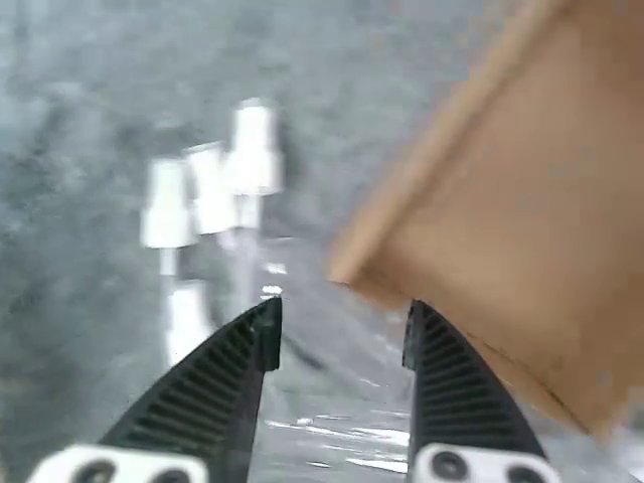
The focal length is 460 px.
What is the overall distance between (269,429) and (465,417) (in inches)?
8.35

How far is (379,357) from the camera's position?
26.5cm

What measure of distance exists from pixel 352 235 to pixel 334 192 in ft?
0.084

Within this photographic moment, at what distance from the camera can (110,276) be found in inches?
10.12

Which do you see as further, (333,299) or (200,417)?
(333,299)

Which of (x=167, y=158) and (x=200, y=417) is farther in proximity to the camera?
(x=167, y=158)

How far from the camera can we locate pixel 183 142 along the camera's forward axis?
0.805ft

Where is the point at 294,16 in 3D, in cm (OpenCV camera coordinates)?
(-1.2, -11.0, 22.8)

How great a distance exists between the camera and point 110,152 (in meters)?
0.246

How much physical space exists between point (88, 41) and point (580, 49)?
246 millimetres

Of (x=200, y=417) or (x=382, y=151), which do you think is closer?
(x=200, y=417)

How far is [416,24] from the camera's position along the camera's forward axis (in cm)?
22.7

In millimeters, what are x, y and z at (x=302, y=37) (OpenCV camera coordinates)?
(-8, -101, 230)

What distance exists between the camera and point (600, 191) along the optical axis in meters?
0.243

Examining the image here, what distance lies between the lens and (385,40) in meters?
0.229

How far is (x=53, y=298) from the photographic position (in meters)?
0.258

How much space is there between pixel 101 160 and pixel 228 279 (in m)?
0.093

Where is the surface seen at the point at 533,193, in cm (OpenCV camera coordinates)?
(11.4, -2.4, 24.4)

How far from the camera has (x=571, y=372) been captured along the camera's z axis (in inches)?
10.40

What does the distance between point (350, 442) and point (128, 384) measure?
13.7 centimetres

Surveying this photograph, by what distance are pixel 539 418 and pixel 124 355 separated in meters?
0.247
